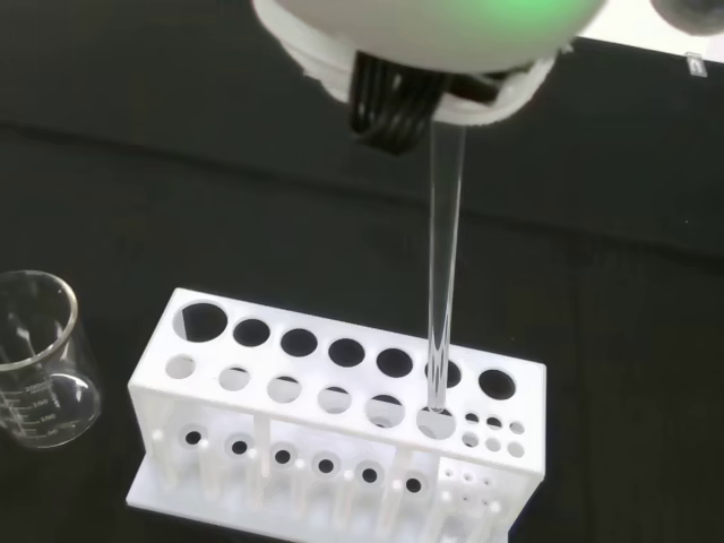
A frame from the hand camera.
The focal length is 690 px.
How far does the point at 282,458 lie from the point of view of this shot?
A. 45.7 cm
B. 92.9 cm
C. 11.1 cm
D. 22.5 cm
A
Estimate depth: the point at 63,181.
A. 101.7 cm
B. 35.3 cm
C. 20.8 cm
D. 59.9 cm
D
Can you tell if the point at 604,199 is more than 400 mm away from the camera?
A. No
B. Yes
B
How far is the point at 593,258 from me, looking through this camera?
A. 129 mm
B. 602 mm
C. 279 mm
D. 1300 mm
B
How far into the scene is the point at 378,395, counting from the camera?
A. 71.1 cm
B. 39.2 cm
B
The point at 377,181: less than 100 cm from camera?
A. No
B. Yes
B
